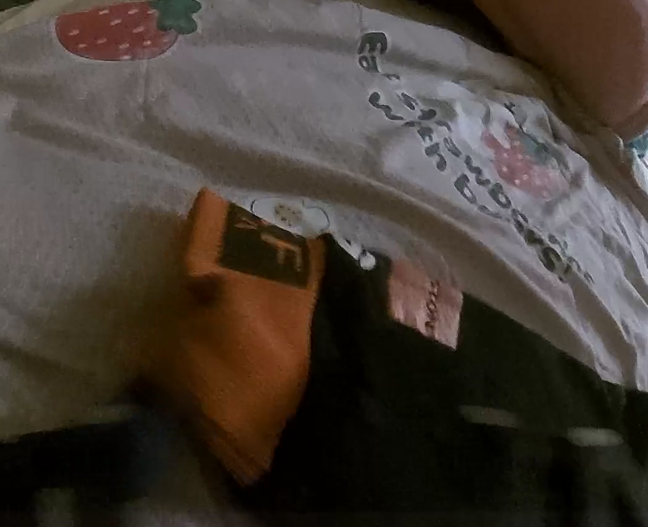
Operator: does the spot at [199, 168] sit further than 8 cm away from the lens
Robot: yes
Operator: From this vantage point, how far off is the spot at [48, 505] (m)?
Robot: 0.069 m
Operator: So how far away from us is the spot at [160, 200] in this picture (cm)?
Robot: 13.2 cm
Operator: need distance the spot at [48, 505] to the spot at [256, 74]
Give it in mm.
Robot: 211 mm
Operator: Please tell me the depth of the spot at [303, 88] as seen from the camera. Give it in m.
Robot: 0.196 m
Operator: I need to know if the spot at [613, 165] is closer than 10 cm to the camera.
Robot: no
